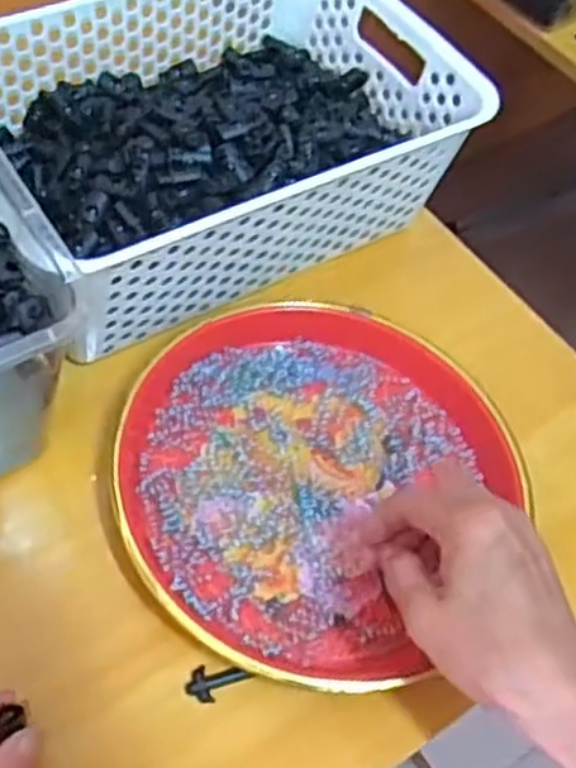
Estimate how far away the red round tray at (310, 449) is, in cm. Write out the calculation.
Opposite edges: (112, 496), (531, 496)
Physical span ≈ 23.2 cm
Span in pixels = 531 − 112 = 419 px
Focal length ≈ 840 px
Depth = focal length × physical span / span in pixels = 840 × 23.2 / 419 = 46.5 cm
